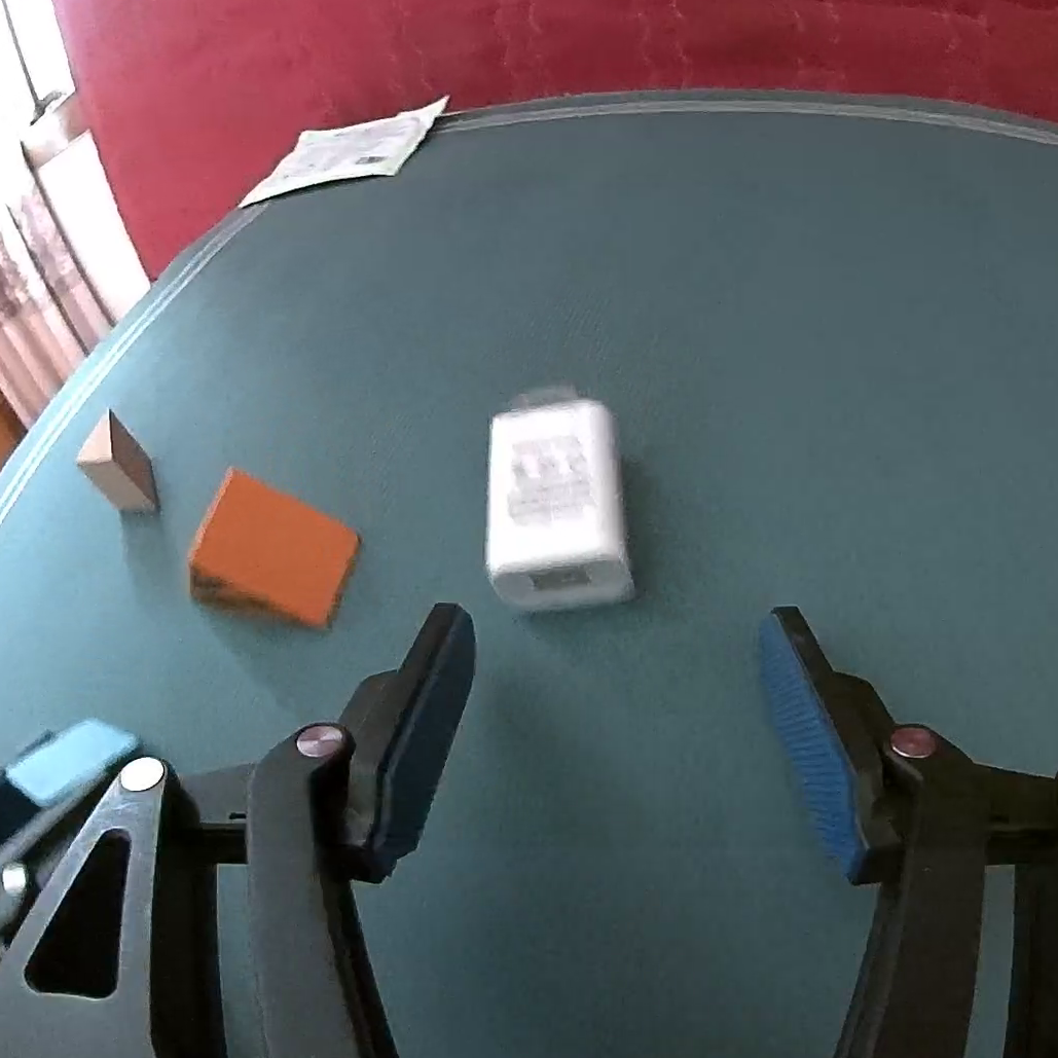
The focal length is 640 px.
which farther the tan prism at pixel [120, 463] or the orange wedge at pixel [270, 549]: the tan prism
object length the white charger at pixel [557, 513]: 4.7 cm
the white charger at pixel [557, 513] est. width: 2.9 cm
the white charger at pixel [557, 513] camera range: 12.8 cm
